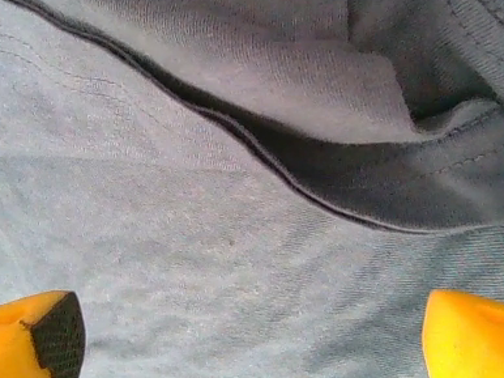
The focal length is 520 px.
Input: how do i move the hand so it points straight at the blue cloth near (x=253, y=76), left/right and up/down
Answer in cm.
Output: Right 0.0 cm, up 3.6 cm.
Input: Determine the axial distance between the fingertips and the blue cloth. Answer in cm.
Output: About 2.7 cm.
